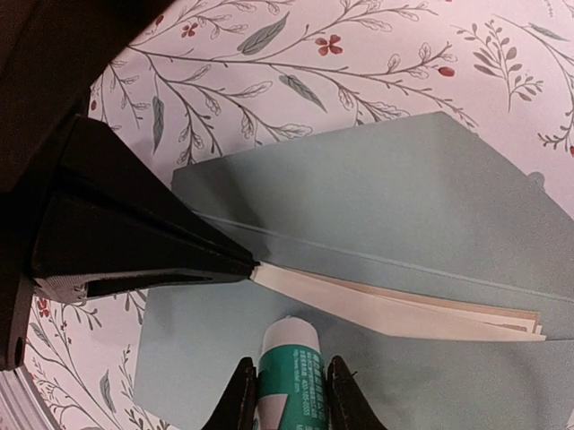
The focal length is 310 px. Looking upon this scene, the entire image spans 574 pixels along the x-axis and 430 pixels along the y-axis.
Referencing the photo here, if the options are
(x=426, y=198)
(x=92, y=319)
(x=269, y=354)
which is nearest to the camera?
(x=269, y=354)

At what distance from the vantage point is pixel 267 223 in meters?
0.127

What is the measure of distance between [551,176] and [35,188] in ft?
0.612

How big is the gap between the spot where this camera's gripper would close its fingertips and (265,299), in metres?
0.036

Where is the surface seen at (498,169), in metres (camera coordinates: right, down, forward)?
(0.088, -0.018, 0.107)

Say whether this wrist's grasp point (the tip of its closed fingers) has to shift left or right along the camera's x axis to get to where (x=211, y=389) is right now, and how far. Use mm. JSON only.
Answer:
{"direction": "left", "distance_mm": 37}

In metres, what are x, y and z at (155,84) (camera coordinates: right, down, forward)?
(-0.076, -0.074, 0.154)

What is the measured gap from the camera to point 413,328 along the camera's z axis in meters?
0.108

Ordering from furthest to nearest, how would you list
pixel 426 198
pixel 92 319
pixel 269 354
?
pixel 92 319 → pixel 426 198 → pixel 269 354

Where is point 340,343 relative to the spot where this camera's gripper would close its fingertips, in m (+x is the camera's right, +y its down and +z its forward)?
(0.020, 0.000, 0.020)

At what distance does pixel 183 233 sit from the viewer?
0.092 meters

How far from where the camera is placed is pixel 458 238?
0.109m

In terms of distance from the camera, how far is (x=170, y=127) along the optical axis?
0.147 m

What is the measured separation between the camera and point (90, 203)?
69 millimetres

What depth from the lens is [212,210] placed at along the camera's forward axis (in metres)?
0.133

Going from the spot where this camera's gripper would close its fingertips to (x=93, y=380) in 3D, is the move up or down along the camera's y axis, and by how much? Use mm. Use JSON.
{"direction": "down", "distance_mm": 49}

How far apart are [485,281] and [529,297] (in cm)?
2.4

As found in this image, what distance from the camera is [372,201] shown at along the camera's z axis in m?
0.119

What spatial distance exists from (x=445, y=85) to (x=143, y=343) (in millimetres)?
190

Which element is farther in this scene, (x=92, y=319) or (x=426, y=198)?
(x=92, y=319)

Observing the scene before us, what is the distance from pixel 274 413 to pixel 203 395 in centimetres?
7.9

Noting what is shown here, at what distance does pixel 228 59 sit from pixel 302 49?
0.040m

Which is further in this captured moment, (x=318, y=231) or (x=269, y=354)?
(x=318, y=231)

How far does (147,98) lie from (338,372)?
0.538 feet

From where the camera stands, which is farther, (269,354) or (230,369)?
(230,369)

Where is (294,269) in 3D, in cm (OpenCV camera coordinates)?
(0.3, 2.3, 12.2)

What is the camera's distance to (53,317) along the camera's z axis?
0.500ft
